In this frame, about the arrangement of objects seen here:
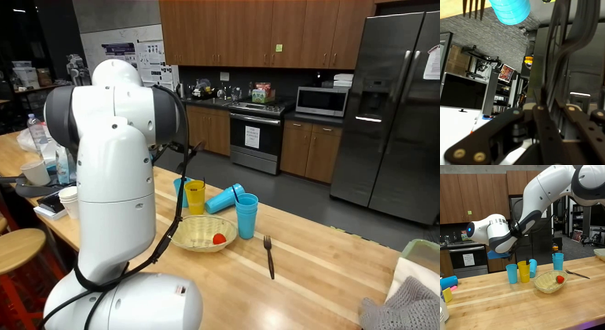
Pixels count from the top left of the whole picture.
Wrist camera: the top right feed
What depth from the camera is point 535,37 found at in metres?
2.604

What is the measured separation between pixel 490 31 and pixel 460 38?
37.68 inches

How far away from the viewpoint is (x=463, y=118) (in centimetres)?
384.9

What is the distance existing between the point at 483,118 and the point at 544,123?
175.02 inches

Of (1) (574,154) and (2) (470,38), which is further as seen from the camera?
(2) (470,38)

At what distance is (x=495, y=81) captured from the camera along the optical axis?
452.8 centimetres

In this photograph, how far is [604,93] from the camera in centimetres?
204.1

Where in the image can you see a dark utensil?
(567,46)

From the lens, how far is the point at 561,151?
7.6 cm

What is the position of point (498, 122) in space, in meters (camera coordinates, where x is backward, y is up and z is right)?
(-0.105, -0.025, -0.015)

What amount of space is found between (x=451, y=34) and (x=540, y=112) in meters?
3.775

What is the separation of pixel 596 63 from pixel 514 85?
127.95 inches

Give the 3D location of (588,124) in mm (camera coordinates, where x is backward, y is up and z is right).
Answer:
(-101, -25, 39)

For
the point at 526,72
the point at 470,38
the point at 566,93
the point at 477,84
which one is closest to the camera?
the point at 566,93

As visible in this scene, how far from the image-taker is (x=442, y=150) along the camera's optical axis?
3.420m

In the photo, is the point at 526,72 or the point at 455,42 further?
the point at 455,42

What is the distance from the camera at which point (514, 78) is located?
4976 mm

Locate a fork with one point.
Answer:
(476, 7)

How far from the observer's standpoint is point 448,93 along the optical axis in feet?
11.454
